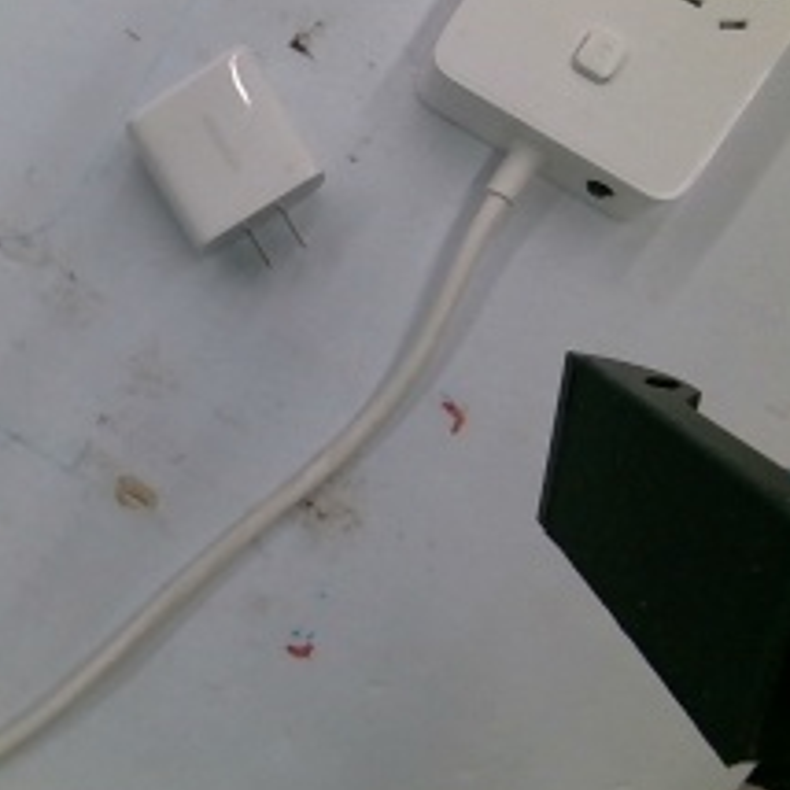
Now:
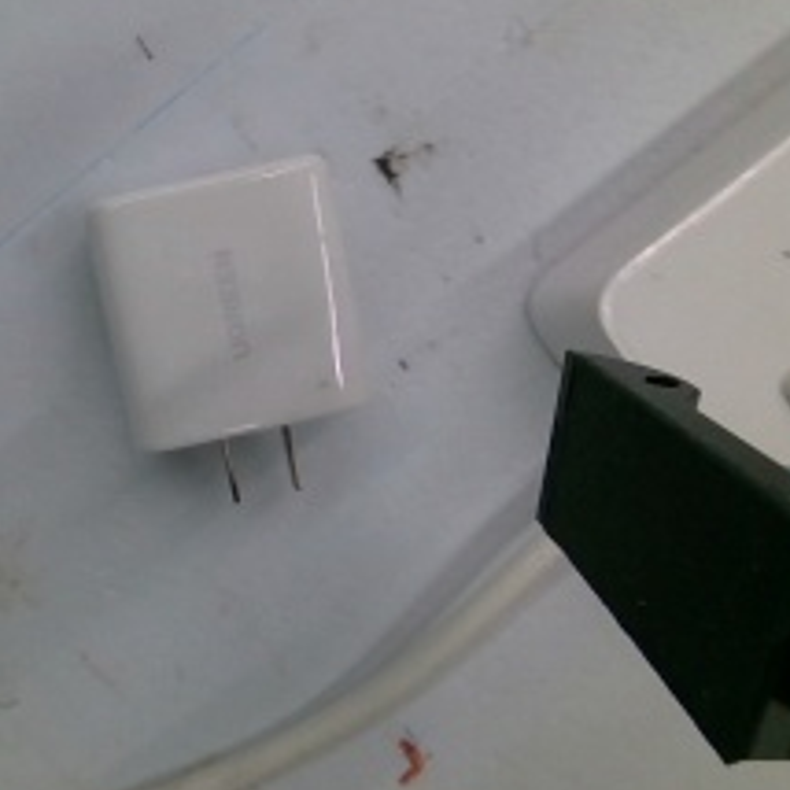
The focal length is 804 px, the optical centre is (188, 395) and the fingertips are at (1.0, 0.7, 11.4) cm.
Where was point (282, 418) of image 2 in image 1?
[273, 197]
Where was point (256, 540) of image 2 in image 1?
[297, 299]
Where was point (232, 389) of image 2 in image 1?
[237, 190]
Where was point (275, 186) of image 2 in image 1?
[223, 68]
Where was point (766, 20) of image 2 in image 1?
out of view
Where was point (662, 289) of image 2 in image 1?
[470, 38]
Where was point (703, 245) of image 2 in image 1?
[485, 3]
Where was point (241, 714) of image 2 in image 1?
[329, 418]
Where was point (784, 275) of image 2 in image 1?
out of view
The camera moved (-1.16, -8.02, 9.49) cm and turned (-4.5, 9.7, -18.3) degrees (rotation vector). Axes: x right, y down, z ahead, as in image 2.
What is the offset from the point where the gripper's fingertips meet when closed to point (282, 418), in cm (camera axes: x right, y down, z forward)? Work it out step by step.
In image 1: (273, 197)
Lens distortion: small
Without the rotation = (273, 197) rotated by (4.5, -9.7, 18.3) degrees = (208, 148)
Disparity in y = 148 - 418 = -270 px
Pixels from centre = 148 - 395 = -247 px
Depth = (focal length · move down - pixels from centre · move ahead) / disparity = (804 · (-8.02) - (-247) · 9.49) / (-270) = (-6448.08 - (-2344.03)) / (-270) = -4104.05 / (-270) = 15.2 cm
Right of the camera = (x - centre x) · depth / focal length = (282 - 188) · 15.2 / 804 = 1.8 cm
Down from the camera = (y - centre y) · depth / focal length = (418 - 395) · 15.2 / 804 = 0.4 cm
From the fingertips = (right, down, depth) - fingertips = (1.8, 0.4, 15.2) - (1.0, 0.7, 11.4) = (0.8, -0.3, 3.8) cm
Between the fingers? no
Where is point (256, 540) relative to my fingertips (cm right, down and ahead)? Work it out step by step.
In image 1: (297, 299)
Lens distortion: small
Without the rotation = (297, 299) rotated by (4.5, -9.7, 18.3) degrees = (197, 254)
Disparity in y = 254 - 540 = -286 px
Pixels from centre = 254 - 395 = -141 px
Depth = (focal length · move down - pixels from centre · move ahead) / disparity = (804 · (-8.02) - (-141) · 9.49) / (-286) = (-6448.08 - (-1338.09)) / (-286) = -5109.99 / (-286) = 17.9 cm
Right of the camera = (x - centre x) · depth / focal length = (256 - 188) · 17.9 / 804 = 1.5 cm
Down from the camera = (y - centre y) · depth / focal length = (540 - 395) · 17.9 / 804 = 3.2 cm
From the fingertips = (right, down, depth) - fingertips = (1.5, 3.2, 17.9) - (1.0, 0.7, 11.4) = (0.5, 2.5, 6.5) cm
Between the fingers? no
